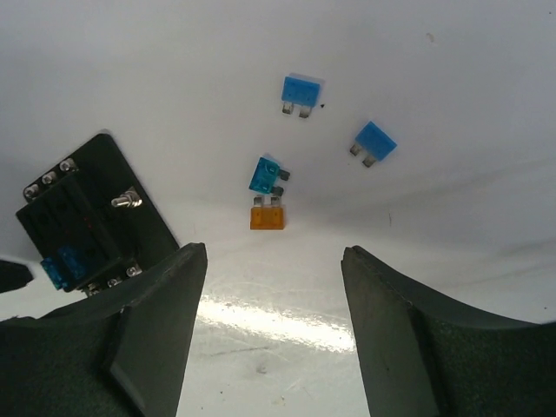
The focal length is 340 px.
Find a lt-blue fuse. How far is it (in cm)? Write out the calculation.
Pixel: (371, 139)
Opposite edges: (358, 134), (384, 158)
Size in the image = sqrt((384 - 358)^2 + (158 - 134)^2) = 35 px
Actual size: about 1.9 cm
Distance from the camera = focal length * actual size / size in the image = 340 * 1.9 / 35 = 18.5 cm
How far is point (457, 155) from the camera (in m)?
0.176
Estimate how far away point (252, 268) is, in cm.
20.2
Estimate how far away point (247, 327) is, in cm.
20.8
